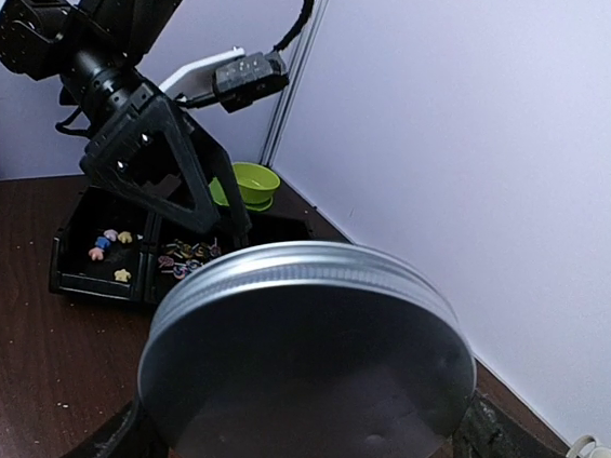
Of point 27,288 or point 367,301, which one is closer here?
point 367,301

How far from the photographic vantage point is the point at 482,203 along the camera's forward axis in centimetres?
56.5

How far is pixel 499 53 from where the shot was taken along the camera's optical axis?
50.2cm

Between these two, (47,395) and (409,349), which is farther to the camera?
(47,395)

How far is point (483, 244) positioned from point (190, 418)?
1.940 ft

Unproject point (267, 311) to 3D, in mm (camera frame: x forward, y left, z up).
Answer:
(67, 7, -15)

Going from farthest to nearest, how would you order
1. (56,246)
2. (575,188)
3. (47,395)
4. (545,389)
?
(545,389) → (575,188) → (56,246) → (47,395)

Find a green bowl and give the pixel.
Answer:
(247,184)

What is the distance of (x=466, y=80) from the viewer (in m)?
0.56

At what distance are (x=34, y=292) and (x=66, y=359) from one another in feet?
0.38

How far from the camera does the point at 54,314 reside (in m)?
0.37

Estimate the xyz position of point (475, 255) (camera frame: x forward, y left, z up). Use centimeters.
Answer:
(58.3, -29.1, -4.7)

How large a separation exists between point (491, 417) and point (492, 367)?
0.60m

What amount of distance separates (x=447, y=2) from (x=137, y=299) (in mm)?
697

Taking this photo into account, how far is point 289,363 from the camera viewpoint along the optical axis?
0.234 ft

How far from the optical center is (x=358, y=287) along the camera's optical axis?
0.07m

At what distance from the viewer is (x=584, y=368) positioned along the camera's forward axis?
439mm

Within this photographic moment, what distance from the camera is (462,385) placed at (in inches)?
3.04
